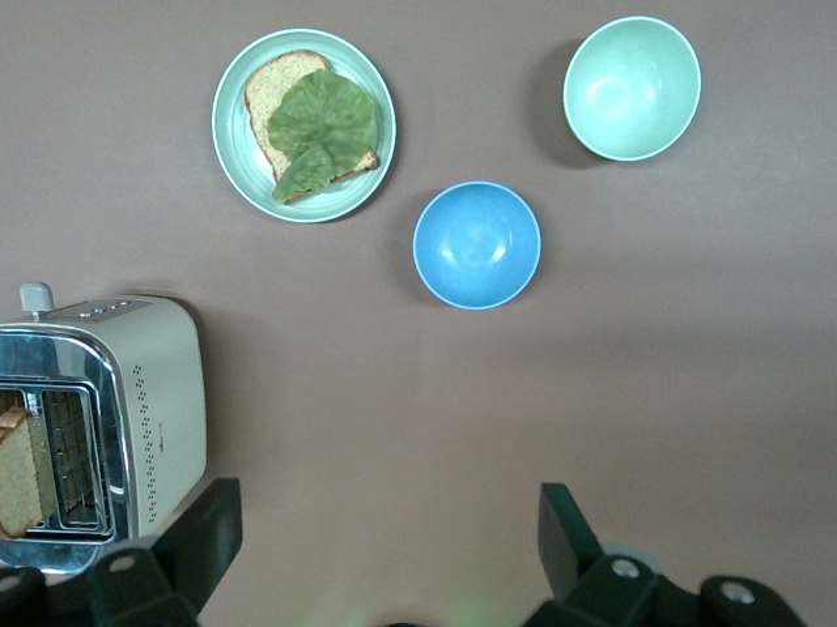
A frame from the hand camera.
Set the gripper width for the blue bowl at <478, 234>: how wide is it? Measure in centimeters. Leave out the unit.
13.8
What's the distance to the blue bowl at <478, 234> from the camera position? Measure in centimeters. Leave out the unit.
57.6
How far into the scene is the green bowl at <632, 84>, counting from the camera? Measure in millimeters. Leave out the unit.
537
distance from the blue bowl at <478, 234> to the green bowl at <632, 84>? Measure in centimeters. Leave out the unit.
22.7
